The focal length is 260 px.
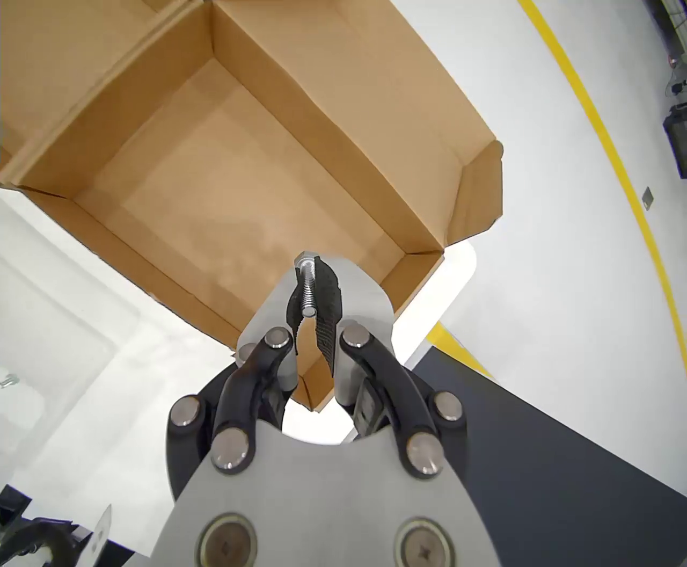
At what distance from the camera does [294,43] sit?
0.228 meters

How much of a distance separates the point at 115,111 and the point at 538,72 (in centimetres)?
176.9

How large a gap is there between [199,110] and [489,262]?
4.392ft

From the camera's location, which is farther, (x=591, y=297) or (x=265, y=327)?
(x=591, y=297)

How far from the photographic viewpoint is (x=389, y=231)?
31.4 centimetres

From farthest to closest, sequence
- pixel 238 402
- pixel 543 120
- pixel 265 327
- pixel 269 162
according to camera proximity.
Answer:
pixel 543 120 → pixel 269 162 → pixel 265 327 → pixel 238 402

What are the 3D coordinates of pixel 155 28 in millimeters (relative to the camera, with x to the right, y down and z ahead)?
(-133, -192, 184)

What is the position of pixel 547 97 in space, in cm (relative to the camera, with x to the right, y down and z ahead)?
(111.1, -90.0, 117.7)

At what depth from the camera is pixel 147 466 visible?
28.9 cm

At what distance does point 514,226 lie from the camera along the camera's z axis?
48.58 inches

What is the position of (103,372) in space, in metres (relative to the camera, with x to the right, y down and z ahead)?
(-0.240, 0.104, 0.267)

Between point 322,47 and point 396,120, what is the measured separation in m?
0.107

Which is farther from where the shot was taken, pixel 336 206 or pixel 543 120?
pixel 543 120

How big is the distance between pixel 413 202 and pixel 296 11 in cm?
22.7

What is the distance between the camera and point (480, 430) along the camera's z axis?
0.758 metres

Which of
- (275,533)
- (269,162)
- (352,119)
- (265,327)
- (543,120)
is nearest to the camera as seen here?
(275,533)

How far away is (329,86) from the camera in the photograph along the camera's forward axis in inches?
9.31

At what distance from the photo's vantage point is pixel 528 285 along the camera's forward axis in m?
1.310

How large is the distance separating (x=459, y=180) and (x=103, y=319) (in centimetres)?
46.2

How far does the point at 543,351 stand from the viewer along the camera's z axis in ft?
4.633

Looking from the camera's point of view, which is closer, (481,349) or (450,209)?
(450,209)

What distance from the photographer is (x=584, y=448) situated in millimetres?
536

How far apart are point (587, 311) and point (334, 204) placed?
2004mm
